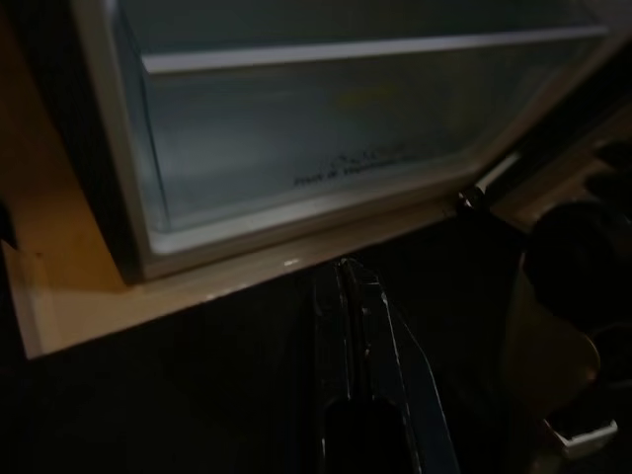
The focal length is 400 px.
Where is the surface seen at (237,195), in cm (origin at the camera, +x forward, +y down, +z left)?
(42.3, -4.3, 8.6)

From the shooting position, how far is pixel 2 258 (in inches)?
18.48

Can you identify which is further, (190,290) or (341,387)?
(190,290)

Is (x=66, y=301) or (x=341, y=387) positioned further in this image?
(x=66, y=301)

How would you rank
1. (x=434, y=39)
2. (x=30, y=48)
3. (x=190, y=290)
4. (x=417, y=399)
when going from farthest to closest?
(x=190, y=290)
(x=434, y=39)
(x=30, y=48)
(x=417, y=399)

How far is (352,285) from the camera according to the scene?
0.088 metres

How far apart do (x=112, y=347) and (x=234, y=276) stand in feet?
0.541

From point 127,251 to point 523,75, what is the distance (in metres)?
0.438

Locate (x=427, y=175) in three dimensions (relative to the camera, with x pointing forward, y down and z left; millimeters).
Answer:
(587, -89, -157)

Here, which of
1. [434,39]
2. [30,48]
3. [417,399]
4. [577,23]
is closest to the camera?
[417,399]

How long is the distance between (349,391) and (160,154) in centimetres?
27.9

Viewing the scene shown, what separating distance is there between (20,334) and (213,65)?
0.400m

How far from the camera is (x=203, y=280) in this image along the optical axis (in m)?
0.523

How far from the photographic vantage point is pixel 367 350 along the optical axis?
73 mm

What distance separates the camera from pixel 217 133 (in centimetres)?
30.6

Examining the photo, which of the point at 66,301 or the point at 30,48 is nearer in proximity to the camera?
the point at 30,48

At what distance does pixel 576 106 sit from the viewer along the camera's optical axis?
481mm

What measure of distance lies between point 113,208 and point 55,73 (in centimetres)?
14.4

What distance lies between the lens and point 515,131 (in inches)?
21.18

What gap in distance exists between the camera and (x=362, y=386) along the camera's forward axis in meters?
0.068

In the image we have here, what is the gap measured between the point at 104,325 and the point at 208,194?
218 millimetres

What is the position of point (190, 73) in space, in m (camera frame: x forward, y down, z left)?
(0.225, -0.091, 0.073)

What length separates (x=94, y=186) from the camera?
0.288 m
